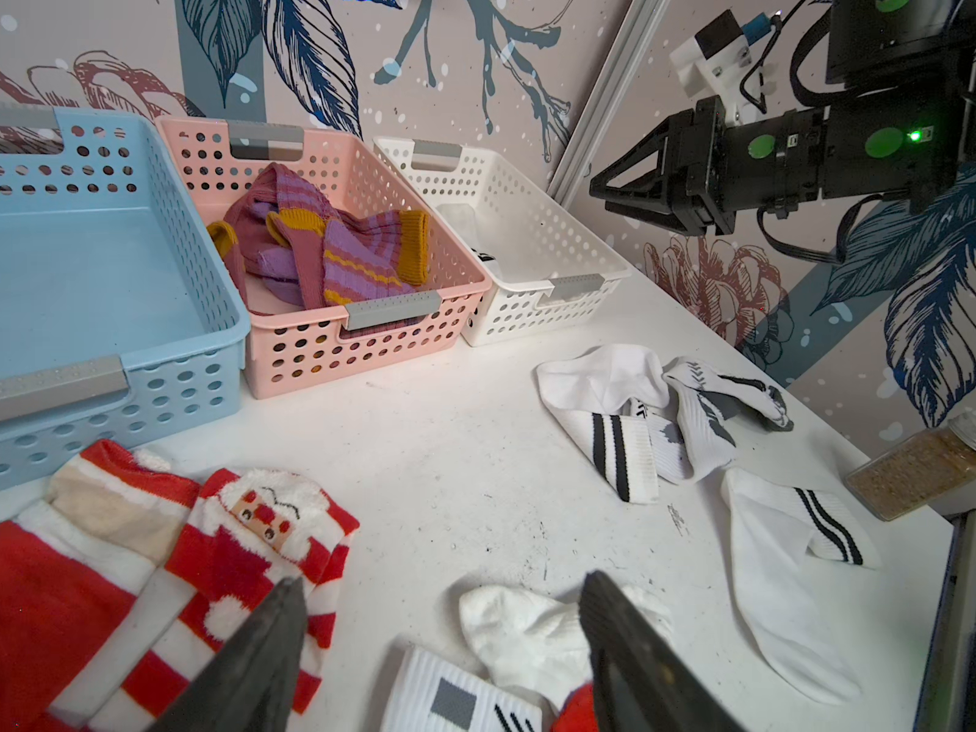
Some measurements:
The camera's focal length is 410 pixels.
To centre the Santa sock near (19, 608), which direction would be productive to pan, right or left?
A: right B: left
B: left
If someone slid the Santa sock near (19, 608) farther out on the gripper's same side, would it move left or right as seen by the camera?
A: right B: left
B: left
